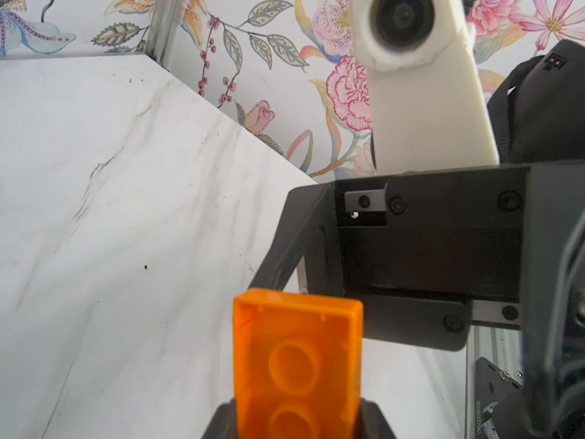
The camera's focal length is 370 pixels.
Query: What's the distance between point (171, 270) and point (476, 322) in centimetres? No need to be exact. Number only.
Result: 30
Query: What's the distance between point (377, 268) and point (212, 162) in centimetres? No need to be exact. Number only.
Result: 43
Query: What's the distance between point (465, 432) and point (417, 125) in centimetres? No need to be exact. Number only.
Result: 38
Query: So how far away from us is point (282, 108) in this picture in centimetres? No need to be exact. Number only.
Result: 71
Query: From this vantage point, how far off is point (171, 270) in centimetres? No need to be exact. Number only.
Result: 37
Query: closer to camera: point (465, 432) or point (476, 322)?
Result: point (476, 322)
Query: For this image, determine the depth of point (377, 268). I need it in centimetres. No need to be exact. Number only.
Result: 15
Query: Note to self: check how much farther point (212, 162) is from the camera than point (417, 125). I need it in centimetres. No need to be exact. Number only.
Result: 41
